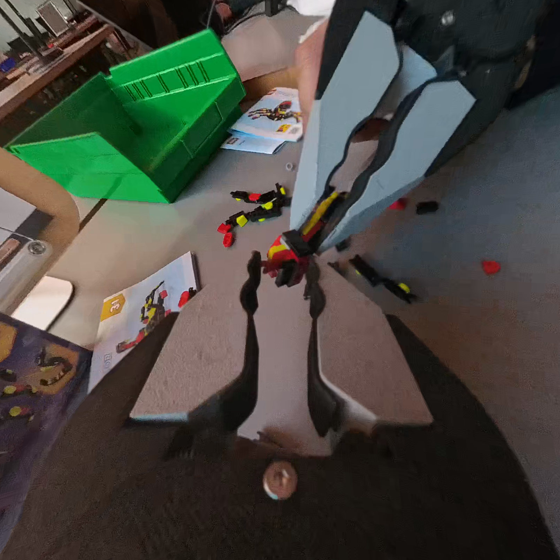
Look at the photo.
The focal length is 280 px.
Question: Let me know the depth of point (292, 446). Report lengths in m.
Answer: 0.153 m

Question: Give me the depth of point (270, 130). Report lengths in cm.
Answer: 36.1 cm

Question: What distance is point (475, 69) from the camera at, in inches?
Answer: 5.1 in

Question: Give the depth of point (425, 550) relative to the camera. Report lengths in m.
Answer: 0.041 m

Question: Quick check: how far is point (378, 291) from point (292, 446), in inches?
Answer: 4.2 in

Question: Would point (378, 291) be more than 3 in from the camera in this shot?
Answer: yes

